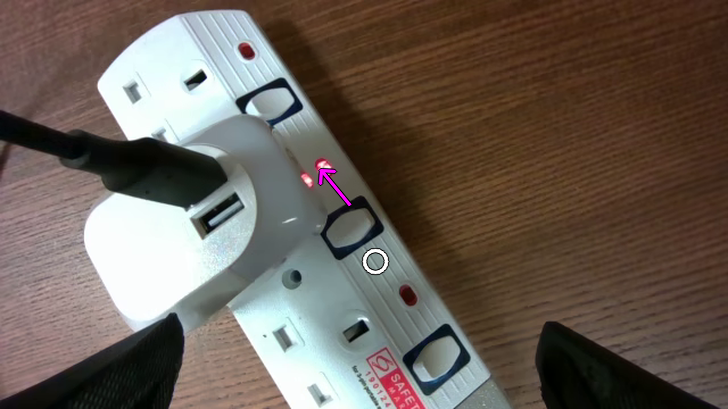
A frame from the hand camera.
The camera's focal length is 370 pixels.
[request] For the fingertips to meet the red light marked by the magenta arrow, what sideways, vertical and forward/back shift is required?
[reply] The fingertips need to go 14 mm to the left, 26 mm up and 55 mm forward.
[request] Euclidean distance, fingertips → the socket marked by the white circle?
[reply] Looks like 38 mm.
